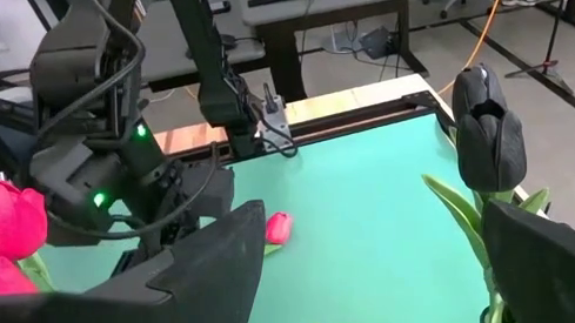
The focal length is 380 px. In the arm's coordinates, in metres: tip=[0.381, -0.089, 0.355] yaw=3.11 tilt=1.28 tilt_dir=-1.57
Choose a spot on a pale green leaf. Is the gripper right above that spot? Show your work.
Pale green leaf: pixel (541, 201)
Going straight down, the gripper lands: below the image
Gap right in the image ~ 0.083 m
Gap up in the image ~ 0.064 m
Image right, in the arm's axes = (cos(yaw), sin(yaw)) = (cos(3.11), sin(3.11)) = (-1.000, 0.032)
Image up, in the arm's axes = (-sin(yaw), cos(yaw)) = (-0.032, -1.000)
Move = gap right * image right + gap up * image up = 0.083 * (-1.000, 0.032) + 0.064 * (-0.032, -1.000) = (-0.085, -0.061) m
Goal = tip + move = (0.381, -0.089) + (-0.085, -0.061) = (0.296, -0.150) m
Length of the move = sqrt((-0.085)**2 + (-0.061)**2) = 0.105 m
Lined up (within 0.02 m)? 0.105 >= 0.02, so no
